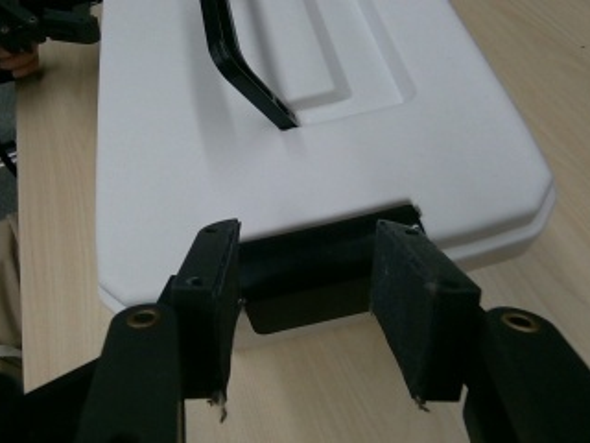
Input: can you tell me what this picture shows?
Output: a black two-fingered gripper is reaching toward the black piece on the edge of a white plastic case or lid with a black handle, on a light wood-look table.
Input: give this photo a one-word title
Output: gripper
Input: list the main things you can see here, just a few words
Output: gripper fingers, white case, black handle, wooden table
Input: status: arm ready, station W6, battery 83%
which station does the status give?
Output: station W6
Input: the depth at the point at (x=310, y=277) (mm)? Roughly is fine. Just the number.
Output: 140
